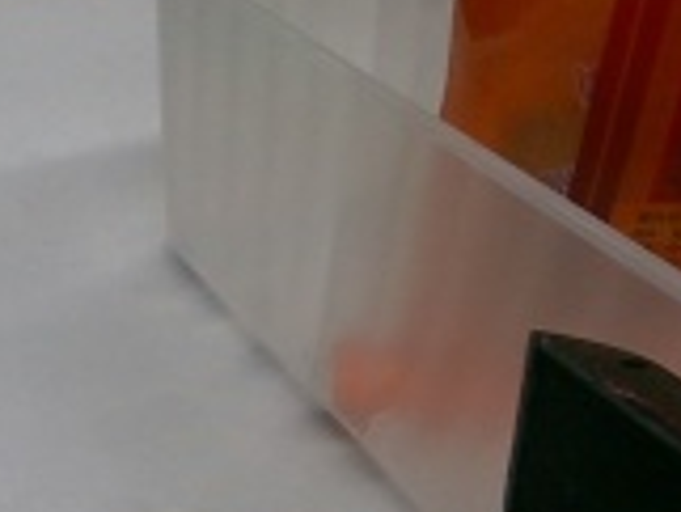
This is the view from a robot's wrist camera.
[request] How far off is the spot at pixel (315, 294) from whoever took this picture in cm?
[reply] Approx. 21.5 centimeters
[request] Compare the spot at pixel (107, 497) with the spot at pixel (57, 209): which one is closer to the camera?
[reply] The spot at pixel (107, 497)
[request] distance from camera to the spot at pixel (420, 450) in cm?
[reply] Approx. 20.2 centimeters
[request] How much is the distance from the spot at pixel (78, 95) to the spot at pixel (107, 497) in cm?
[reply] Approx. 19.2 centimeters
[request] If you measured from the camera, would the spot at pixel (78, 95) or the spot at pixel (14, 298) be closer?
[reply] The spot at pixel (14, 298)
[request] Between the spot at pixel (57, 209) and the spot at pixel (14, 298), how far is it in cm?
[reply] Approx. 4.6 centimeters
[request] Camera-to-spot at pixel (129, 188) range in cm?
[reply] Approx. 30.0 centimeters
